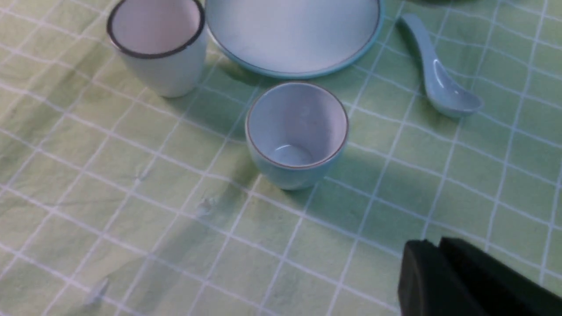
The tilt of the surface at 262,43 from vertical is 83 degrees.
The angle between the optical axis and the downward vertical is 26 degrees.
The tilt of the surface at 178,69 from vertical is 10 degrees.
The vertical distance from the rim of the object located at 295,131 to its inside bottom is 2.9 inches.
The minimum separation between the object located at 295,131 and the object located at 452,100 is 4.5 inches.
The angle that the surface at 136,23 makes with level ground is 68 degrees.
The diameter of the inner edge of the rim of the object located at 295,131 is 2.6 inches.
